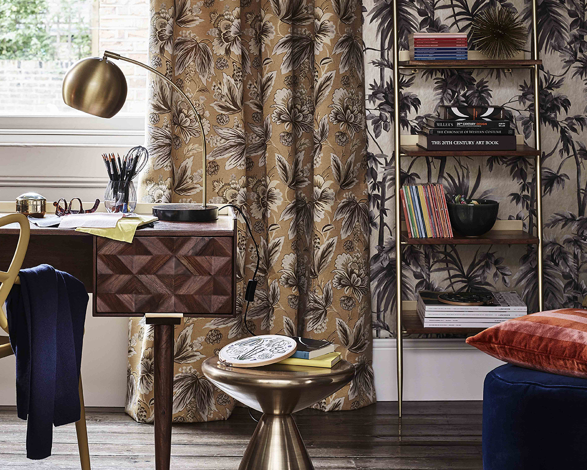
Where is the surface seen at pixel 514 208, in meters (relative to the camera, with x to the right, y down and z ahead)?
(0.86, -0.11, 3.61)

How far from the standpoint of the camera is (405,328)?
3344mm

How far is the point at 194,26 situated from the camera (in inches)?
128

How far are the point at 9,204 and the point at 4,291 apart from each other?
89cm

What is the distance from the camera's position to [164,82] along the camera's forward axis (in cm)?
322

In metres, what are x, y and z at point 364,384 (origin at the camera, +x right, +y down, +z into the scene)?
(0.27, 0.57, 3.51)

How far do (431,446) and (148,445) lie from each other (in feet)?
3.11

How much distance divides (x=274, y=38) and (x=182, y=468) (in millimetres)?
1556

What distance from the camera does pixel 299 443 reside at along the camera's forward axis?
221cm

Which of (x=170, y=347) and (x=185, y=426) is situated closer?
(x=170, y=347)

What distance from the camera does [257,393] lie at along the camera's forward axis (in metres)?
2.16

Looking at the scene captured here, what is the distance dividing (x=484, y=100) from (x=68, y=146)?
1.63 meters

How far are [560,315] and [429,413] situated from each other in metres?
0.84

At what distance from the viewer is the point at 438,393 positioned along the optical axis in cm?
360

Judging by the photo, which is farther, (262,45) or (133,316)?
(262,45)

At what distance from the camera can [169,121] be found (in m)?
3.25

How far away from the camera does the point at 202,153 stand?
10.8 ft

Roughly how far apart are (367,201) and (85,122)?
114cm

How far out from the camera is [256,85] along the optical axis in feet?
11.0

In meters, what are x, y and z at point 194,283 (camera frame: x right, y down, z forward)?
(-0.27, 0.13, 2.49)
